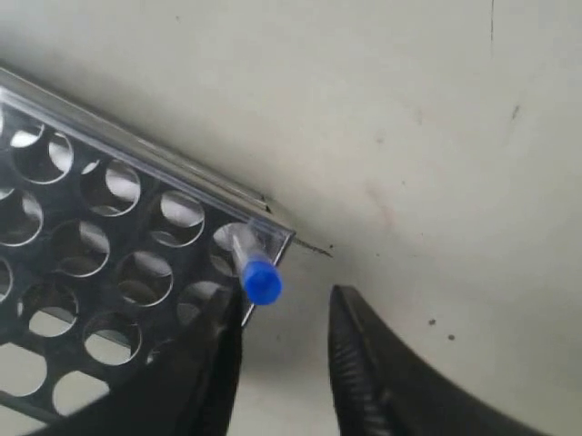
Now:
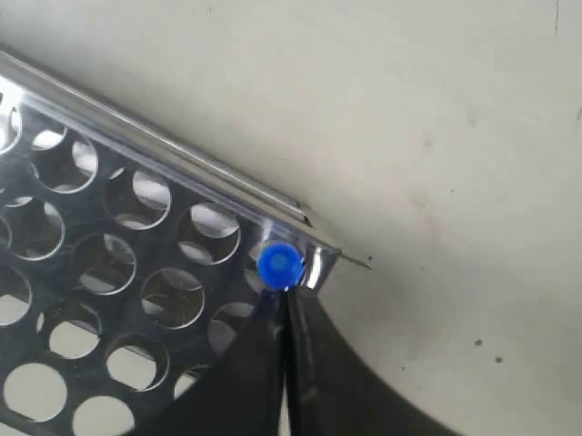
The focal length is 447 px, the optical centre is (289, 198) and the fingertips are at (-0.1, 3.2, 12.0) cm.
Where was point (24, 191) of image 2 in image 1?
[4, 183]
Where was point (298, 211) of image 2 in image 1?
[262, 202]
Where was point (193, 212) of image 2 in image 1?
[162, 201]
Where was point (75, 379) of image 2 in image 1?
[54, 356]
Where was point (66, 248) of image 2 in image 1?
[45, 234]
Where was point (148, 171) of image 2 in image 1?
[119, 162]
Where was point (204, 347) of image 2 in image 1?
[172, 322]
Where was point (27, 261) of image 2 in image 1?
[9, 247]
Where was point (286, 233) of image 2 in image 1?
[248, 218]
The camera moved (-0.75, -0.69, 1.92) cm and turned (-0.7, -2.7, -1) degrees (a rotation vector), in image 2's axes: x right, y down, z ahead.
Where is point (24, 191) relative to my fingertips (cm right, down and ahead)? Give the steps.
In image 1: (4, 183)
Lens distortion: small
With the camera's turn undone = (4, 183) rotated by (0.7, 2.7, 1) degrees = (33, 173)
Parallax in y = 173 − 191 = -18 px
Pixels from centre = 173 − 198 = -25 px
Depth = (focal length × move down − pixels from centre × move ahead) ÷ parallax = (447 × (-0.69) − (-25) × 1.92) ÷ (-18) = (-308.43 − (-48)) ÷ (-18) = -260.43 ÷ (-18) = 14.5 cm
Right of the camera = (x − centre x) × depth ÷ focal length = (24 − 289) × 14.5 ÷ 447 = -8.6 cm
Down from the camera = (y − centre y) × depth ÷ focal length = (191 − 198) × 14.5 ÷ 447 = -0.2 cm
Offset = (right, down, depth) − fingertips = (-8.6, -0.2, 14.5) − (-0.1, 3.2, 12.0) = (-8.5, -3.4, 2.5) cm
Between the fingers? no
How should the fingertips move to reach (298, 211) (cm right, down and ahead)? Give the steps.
In image 1: (262, 202)
Lens distortion: small
With the camera's turn undone = (262, 202) rotated by (0.7, 2.7, 1) degrees = (283, 196)
Parallax in x = 283 − 298 = -15 px
Pixels from centre = 283 − 289 = -6 px
Depth = (focal length × move right − pixels from centre × move ahead) ÷ parallax = (447 × (-0.75) − (-6) × 1.92) ÷ (-15) = (-335.25 − (-11.52)) ÷ (-15) = -323.73 ÷ (-15) = 21.6 cm
Right of the camera = (x − centre x) × depth ÷ focal length = (298 − 289) × 21.6 ÷ 447 = 0.4 cm
Down from the camera = (y − centre y) × depth ÷ focal length = (211 − 198) × 21.6 ÷ 447 = 0.6 cm
Offset = (right, down, depth) − fingertips = (0.4, 0.6, 21.6) − (-0.1, 3.2, 12.0) = (0.5, -2.6, 9.6) cm
Between the fingers? no
